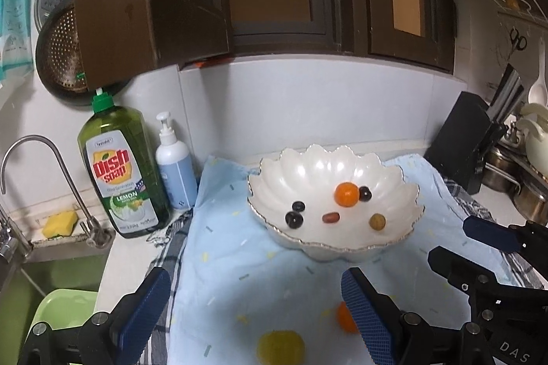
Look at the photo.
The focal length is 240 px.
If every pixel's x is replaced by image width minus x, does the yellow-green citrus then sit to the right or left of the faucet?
left

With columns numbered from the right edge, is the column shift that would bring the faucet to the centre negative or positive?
negative

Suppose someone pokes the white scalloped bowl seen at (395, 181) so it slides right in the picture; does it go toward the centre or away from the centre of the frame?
away from the centre

